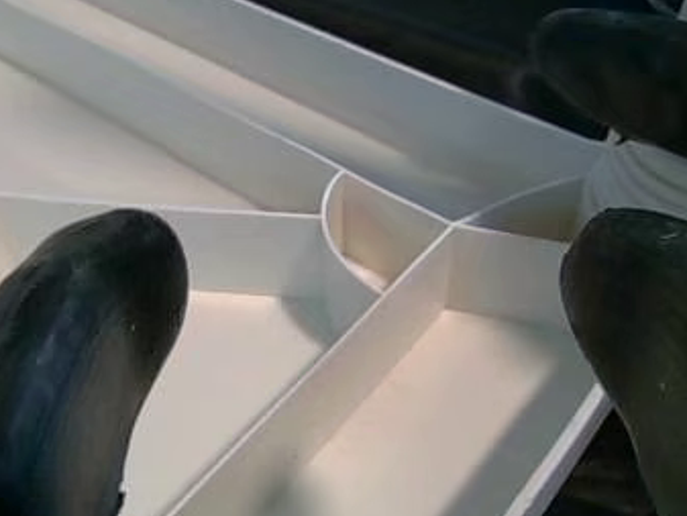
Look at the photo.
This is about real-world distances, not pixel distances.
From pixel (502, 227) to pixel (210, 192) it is 0.098 m.
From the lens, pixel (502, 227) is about 0.226 m away.
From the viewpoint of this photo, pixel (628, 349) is 0.092 m away.
